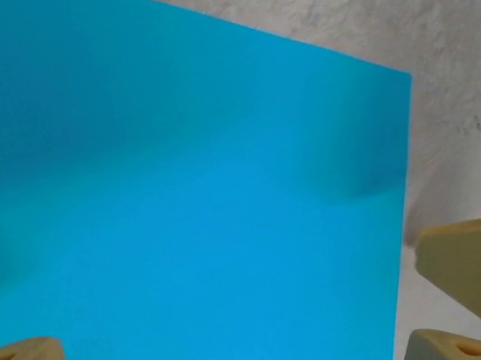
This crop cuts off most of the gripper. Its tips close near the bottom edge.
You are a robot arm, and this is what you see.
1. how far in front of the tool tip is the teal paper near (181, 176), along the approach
That'd be 6.1 centimetres.
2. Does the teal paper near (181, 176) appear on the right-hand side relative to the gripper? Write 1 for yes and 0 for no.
0
